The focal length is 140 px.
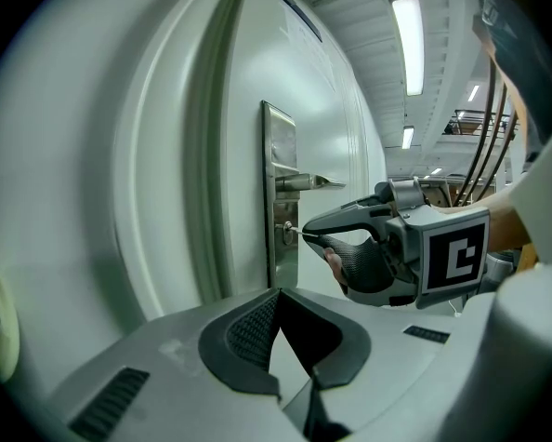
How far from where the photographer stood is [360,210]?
0.139 metres

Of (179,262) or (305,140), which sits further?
(305,140)

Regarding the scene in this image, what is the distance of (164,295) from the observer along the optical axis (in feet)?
0.397

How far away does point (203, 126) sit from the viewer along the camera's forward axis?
0.436ft

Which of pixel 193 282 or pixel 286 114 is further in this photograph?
pixel 286 114

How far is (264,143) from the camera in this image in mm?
179

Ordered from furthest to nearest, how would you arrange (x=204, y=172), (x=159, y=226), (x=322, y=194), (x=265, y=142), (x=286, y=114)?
(x=322, y=194) → (x=286, y=114) → (x=265, y=142) → (x=204, y=172) → (x=159, y=226)

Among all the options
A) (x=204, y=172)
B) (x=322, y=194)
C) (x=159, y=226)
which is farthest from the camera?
(x=322, y=194)

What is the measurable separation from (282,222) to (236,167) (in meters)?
0.102

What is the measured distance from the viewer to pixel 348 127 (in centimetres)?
53.0

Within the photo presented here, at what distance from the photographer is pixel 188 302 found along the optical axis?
141 mm

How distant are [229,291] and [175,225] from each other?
105mm

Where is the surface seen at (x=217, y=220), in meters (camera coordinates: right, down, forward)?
(-0.065, -0.001, 0.151)

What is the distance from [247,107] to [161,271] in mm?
222

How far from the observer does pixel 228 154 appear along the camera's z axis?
144mm

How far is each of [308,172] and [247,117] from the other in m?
0.164

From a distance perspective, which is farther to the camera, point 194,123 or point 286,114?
point 286,114

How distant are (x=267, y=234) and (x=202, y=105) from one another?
0.619 feet

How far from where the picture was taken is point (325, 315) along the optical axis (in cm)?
6.5

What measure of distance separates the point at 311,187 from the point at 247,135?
10.6cm

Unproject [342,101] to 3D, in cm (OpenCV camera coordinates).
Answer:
(30.1, -53.9, 48.6)

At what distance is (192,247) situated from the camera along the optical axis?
0.146 m

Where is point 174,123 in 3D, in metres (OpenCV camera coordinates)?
(-0.111, -0.107, 0.115)
